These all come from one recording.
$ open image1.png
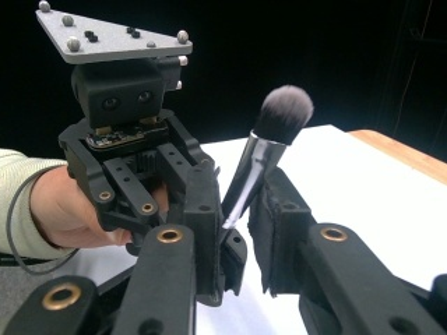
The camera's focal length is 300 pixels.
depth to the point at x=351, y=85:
1377 mm
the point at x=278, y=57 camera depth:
1178 mm
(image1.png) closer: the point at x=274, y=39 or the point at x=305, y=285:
the point at x=305, y=285
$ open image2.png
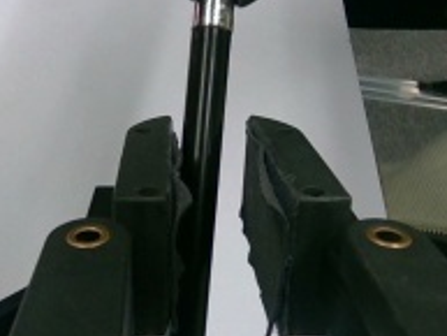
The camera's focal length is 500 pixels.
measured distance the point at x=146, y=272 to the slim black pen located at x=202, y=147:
29 mm
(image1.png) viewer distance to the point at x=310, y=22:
1161 mm
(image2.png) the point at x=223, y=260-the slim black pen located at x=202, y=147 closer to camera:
the slim black pen located at x=202, y=147
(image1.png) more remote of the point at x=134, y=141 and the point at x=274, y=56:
the point at x=274, y=56
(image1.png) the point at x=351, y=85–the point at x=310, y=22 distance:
370 mm
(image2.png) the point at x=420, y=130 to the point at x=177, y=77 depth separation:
1105 mm
